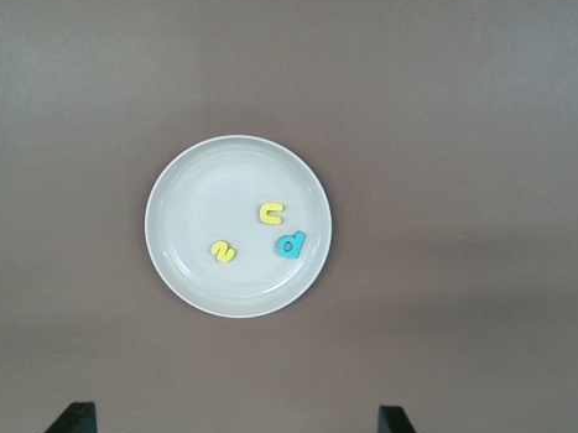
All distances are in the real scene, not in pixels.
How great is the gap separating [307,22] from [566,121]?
0.296 m

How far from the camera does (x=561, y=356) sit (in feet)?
1.874

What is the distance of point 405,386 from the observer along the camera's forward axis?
571 mm

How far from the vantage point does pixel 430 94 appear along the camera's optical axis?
0.517m

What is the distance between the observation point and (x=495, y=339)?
565mm

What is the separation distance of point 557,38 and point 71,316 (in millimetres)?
612

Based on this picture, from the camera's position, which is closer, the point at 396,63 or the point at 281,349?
the point at 396,63

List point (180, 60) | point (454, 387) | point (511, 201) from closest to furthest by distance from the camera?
point (180, 60)
point (511, 201)
point (454, 387)

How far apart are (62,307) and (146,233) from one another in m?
0.146

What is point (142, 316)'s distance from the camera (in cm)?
54.6

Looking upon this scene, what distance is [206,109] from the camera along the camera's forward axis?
1.674 ft

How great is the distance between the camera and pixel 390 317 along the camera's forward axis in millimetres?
556

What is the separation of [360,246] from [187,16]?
11.98 inches

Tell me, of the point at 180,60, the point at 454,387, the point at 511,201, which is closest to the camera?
the point at 180,60

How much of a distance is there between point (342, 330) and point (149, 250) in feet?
0.783

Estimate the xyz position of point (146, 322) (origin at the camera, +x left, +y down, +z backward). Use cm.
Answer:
(16.6, 12.4, -54.7)

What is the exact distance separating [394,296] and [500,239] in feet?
0.442

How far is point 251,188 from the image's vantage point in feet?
1.710

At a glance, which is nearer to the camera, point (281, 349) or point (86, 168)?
point (86, 168)

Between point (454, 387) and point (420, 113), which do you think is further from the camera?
point (454, 387)

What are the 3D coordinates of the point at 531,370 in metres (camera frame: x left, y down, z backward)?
(-0.292, 0.186, -0.573)

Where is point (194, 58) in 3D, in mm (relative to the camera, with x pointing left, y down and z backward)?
(98, -163, -502)

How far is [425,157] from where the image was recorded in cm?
52.7
